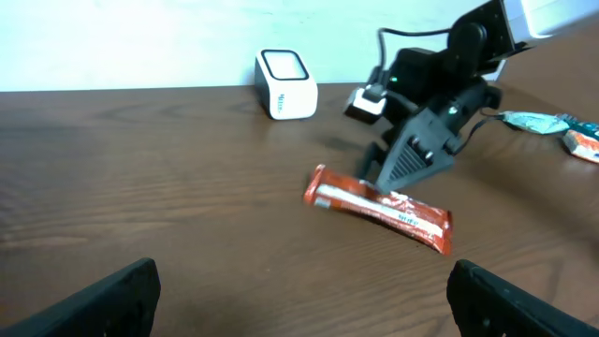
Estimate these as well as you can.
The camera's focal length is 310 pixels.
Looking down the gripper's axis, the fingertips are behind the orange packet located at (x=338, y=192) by 0.25 meters.
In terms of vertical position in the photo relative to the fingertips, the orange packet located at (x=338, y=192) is further up.
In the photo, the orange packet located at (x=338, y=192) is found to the right of the gripper.
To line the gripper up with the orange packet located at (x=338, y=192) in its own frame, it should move 0.04 meters to the right and 0.11 meters down.
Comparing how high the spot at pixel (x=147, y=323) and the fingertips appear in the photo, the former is lower.
